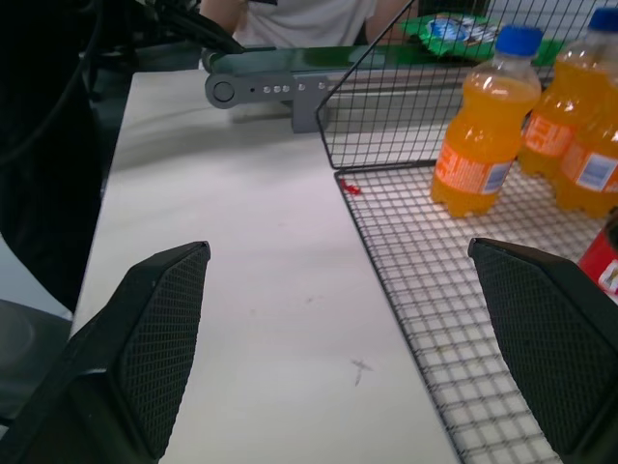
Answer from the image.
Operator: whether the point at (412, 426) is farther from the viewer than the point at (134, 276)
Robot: Yes.
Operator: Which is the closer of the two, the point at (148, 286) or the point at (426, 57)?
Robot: The point at (148, 286).
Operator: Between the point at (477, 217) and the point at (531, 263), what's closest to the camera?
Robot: The point at (531, 263).
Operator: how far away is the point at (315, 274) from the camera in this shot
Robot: 30.1 centimetres.
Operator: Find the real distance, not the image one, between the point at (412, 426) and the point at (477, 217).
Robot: 21.3 centimetres.
